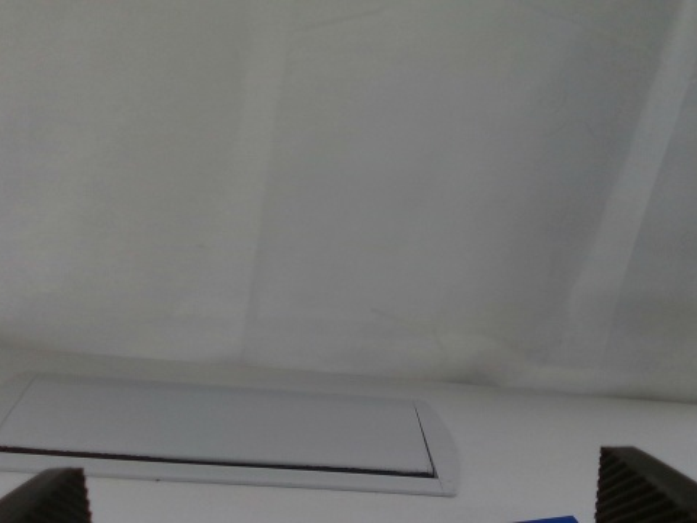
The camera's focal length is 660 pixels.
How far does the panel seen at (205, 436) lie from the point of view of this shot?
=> 45.5 cm.
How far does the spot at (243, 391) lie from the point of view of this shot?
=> 51.7 cm.
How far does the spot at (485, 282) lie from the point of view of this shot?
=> 55.6 cm.
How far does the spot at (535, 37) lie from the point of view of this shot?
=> 47.5 cm.
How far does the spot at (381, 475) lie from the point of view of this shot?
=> 44.1 cm.
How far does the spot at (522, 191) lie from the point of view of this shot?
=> 52.4 cm.
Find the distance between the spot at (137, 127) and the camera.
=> 48.7 cm.
